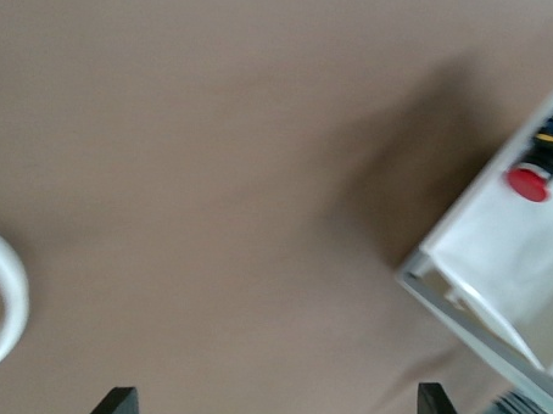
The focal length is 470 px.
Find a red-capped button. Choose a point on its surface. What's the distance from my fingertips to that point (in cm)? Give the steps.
Where the fingertips would meet: at (281, 395), depth ≈ 16.4 cm
Red-capped button: at (532, 186), depth ≈ 38.8 cm
Ahead = object depth − fingertip depth = 38.8 − 16.4 = 22.4 cm
Right of the fingertips ≈ 19.3 cm
Down from the fingertips ≈ -8.7 cm
Straight-line distance = √(ahead² + right² + down²) = √(22.4² + 19.3² + (-8.7)²) = 30.8 cm
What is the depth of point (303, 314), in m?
0.56
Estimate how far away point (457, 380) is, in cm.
81.1
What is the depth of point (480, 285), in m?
0.45
